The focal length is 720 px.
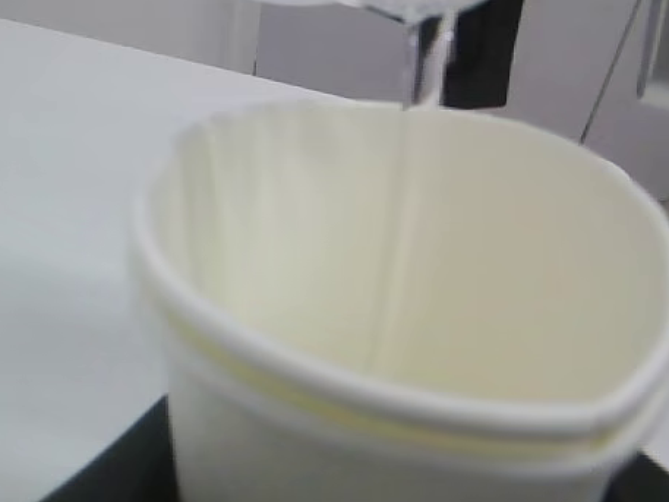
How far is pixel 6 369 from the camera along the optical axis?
26.6cm

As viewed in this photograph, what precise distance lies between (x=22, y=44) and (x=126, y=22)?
0.54 metres

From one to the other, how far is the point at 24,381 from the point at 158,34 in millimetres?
970

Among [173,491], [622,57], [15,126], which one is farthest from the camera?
[622,57]

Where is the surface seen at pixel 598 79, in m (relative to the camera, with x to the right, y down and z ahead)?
(0.636, -0.414, 1.729)

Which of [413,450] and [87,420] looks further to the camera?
[87,420]

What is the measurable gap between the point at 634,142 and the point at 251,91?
1.58 metres

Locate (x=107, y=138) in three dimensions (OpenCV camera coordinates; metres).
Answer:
(-0.130, -0.065, 0.419)

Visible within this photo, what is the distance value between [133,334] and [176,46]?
3.351ft

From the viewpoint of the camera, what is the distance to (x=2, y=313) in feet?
0.95

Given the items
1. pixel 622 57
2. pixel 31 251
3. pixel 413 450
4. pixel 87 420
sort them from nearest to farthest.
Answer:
pixel 413 450, pixel 87 420, pixel 31 251, pixel 622 57

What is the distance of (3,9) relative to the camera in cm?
74.2

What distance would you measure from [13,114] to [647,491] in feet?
1.38

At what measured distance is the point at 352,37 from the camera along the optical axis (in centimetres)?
168.6

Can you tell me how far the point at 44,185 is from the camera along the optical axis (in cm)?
36.9

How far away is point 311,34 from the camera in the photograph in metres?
1.69

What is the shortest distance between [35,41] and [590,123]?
1554mm

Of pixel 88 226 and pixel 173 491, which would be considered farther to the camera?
pixel 88 226

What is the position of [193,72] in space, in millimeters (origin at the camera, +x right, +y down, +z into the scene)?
(-100, -128, 520)

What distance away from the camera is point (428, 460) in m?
0.07

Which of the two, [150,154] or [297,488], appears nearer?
[297,488]

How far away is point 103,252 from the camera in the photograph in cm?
33.1

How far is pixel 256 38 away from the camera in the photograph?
1697 millimetres
